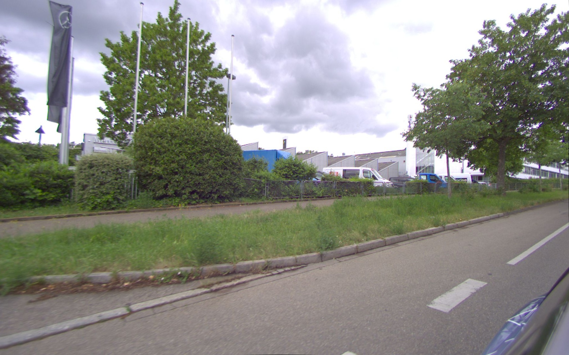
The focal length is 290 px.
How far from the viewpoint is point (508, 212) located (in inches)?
480

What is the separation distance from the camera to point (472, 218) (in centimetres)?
979

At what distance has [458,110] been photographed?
13.6 metres

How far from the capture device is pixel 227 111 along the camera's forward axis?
20.3m

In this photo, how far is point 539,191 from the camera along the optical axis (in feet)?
72.8

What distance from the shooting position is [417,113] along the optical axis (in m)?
14.2

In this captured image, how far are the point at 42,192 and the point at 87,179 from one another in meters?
1.43

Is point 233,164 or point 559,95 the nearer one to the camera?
point 233,164

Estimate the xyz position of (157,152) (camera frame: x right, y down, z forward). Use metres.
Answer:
(-4.26, -0.72, 10.21)

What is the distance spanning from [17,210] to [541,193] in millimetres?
28014

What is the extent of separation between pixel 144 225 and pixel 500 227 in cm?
982

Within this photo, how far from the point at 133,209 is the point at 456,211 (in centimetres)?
1114

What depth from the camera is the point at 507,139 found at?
1958 cm

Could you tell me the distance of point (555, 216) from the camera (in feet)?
36.5

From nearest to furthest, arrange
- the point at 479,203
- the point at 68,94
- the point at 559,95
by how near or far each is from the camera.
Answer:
the point at 479,203 → the point at 68,94 → the point at 559,95

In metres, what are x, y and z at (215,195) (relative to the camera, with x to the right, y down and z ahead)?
(-2.50, 0.80, 11.34)

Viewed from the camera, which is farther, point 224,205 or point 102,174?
point 224,205

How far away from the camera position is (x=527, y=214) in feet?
39.4

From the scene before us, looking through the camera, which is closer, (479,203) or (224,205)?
(224,205)

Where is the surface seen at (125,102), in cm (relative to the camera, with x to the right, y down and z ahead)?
(-967, -429, 1833)

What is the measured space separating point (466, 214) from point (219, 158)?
9.12 m

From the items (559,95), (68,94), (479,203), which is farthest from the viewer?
(559,95)

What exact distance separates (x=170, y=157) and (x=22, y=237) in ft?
17.6
